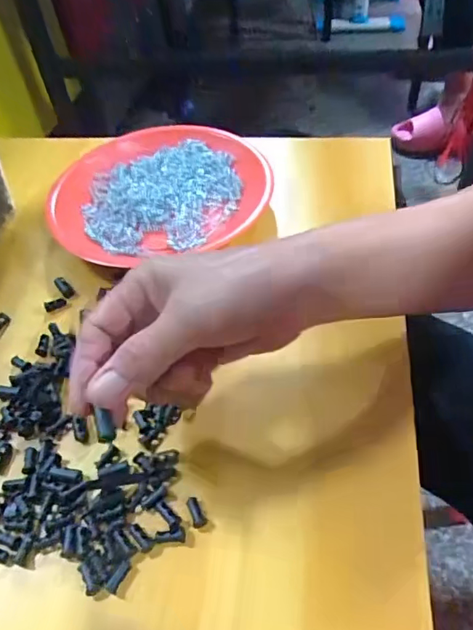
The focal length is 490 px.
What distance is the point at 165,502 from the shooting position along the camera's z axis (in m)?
0.28

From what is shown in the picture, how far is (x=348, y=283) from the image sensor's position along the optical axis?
0.27 meters

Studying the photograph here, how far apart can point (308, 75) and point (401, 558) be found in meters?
2.09

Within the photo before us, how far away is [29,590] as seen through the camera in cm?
26.2

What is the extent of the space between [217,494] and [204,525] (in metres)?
0.02

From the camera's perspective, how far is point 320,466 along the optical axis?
0.29 meters

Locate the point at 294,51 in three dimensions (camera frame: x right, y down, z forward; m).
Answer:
(0.219, -1.005, 1.864)

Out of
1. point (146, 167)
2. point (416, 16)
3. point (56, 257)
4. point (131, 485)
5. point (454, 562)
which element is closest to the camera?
point (131, 485)

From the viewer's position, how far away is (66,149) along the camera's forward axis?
1.717ft

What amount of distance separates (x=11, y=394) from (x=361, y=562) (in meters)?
0.24

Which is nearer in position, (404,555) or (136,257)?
(404,555)

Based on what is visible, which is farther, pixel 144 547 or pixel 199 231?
pixel 199 231

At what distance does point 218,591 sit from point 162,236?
272 mm

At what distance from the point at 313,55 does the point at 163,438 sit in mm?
1948

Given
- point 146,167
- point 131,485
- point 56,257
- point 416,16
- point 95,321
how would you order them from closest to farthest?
point 95,321 < point 131,485 < point 56,257 < point 146,167 < point 416,16

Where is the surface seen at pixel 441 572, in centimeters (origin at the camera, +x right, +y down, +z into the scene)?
(30.4, 38.2, 72.6)

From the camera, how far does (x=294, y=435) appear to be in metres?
0.30

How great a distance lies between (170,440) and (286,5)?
1.76 meters

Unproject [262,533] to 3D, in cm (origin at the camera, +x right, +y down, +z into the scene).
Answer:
(1.5, 12.2, 27.3)

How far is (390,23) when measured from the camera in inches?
72.25

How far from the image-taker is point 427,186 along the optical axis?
1274mm

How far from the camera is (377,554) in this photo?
0.27 meters

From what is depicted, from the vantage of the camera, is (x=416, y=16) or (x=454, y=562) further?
(x=416, y=16)
